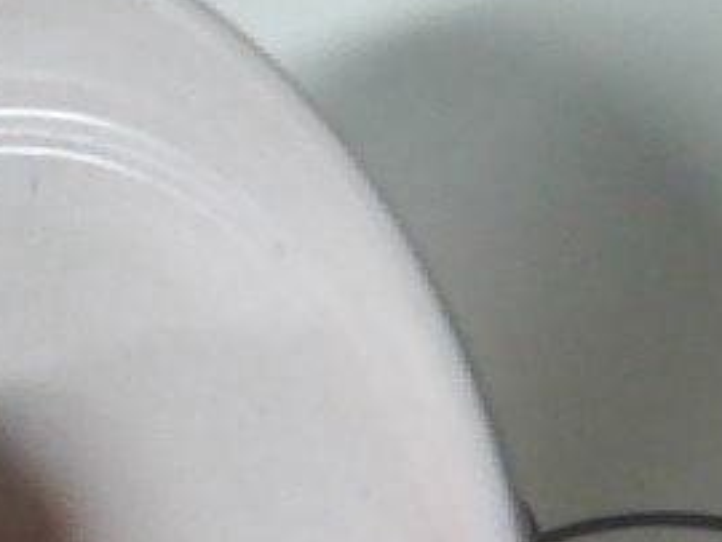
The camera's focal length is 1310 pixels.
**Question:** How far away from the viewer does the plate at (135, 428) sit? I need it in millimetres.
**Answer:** Maybe 161 mm.

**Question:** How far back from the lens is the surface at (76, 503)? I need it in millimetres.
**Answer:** The surface at (76, 503) sits about 164 mm away.

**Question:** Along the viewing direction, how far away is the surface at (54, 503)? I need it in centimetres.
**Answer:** Its depth is about 16.6 cm.

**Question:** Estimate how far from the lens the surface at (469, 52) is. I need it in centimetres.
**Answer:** Close to 25.9 cm.

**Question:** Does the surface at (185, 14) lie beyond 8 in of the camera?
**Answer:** No

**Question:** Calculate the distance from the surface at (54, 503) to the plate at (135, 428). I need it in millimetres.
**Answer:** I'd say 15 mm.

